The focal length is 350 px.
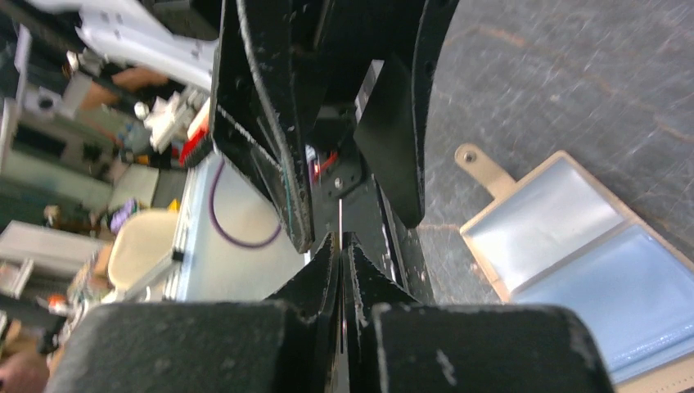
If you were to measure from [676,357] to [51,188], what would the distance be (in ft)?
20.39

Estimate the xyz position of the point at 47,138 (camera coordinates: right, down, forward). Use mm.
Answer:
(-4270, -847, 5009)

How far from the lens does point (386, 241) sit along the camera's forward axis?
0.37 m

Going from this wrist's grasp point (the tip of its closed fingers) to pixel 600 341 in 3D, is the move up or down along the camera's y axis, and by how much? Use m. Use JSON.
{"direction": "down", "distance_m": 0.069}

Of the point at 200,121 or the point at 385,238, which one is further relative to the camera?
the point at 200,121

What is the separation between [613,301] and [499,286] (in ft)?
0.24

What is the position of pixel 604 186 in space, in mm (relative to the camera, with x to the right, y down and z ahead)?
(186, -8, 251)

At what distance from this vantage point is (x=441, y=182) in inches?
13.88

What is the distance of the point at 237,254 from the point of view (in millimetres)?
587

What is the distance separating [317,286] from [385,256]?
0.28 m

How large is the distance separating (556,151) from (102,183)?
253.84 inches

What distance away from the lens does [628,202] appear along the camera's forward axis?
0.774 ft

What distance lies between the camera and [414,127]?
17.6cm

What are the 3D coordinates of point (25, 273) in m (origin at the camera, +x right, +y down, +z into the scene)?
(-2.687, 0.638, 2.945)

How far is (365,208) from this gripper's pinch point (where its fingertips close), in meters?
0.27

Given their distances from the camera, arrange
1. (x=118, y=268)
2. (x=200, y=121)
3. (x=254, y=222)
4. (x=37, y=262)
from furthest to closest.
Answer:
(x=37, y=262), (x=118, y=268), (x=200, y=121), (x=254, y=222)

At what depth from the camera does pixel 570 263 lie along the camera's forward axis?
0.24m

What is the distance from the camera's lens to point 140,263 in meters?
1.29

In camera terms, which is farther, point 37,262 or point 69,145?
point 69,145

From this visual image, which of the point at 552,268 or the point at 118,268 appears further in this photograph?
the point at 118,268

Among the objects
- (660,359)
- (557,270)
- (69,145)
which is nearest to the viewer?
(660,359)

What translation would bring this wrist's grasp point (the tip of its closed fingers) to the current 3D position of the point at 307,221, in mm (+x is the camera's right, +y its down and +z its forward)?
(-15, -7, 1)

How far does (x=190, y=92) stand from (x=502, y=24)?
46.44 inches

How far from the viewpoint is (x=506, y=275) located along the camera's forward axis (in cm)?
26.7

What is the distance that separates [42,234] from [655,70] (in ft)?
13.32

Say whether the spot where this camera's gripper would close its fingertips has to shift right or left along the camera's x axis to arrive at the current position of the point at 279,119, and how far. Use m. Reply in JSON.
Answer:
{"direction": "left", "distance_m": 0.025}

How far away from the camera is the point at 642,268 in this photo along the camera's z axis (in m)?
0.21
